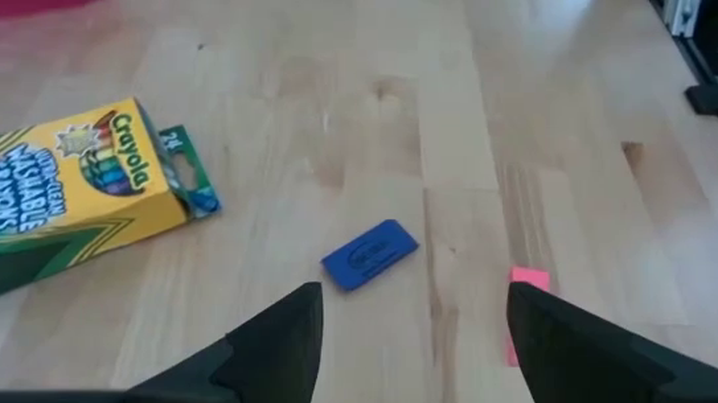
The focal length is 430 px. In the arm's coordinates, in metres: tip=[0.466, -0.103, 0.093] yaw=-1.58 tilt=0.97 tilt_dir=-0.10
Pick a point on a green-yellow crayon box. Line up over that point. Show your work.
Green-yellow crayon box: pixel (68, 189)
Where the gripper would land: (374, 396)
Error right in the image ≈ -0.146 m
Error up in the image ≈ 0.080 m
Image right, in the arm's axes = (cos(yaw), sin(yaw)) = (cos(-1.58), sin(-1.58)) = (-0.009, -1.000)
Image up, in the arm's axes = (-sin(yaw), cos(yaw)) = (1.000, -0.009)
Move = error right × image right + error up × image up = -0.146 × (-0.009, -1.000) + 0.080 × (1.000, -0.009) = (0.081, 0.145) m
New position = tip + move = (0.466, -0.103) + (0.081, 0.145) = (0.547, 0.042) m
Distance to move = √(0.081² + 0.145²) = 0.166 m
Lined up to begin with (within 0.02 m)? 0.166 ≥ 0.02, so no
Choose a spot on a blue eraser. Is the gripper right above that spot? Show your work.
Blue eraser: pixel (370, 253)
Where the gripper would land: (374, 396)
Error right in the image ≈ -0.004 m
Error up in the image ≈ 0.068 m
Image right, in the arm's axes = (cos(yaw), sin(yaw)) = (cos(-1.58), sin(-1.58)) = (-0.009, -1.000)
Image up, in the arm's axes = (-sin(yaw), cos(yaw)) = (1.000, -0.009)
Move = error right × image right + error up × image up = -0.004 × (-0.009, -1.000) + 0.068 × (1.000, -0.009) = (0.068, 0.003) m
New position = tip + move = (0.466, -0.103) + (0.068, 0.003) = (0.534, -0.100) m
Distance to move = √(0.068² + 0.003²) = 0.068 m
Lined up (within 0.02 m)? 0.068 ≥ 0.02, so no
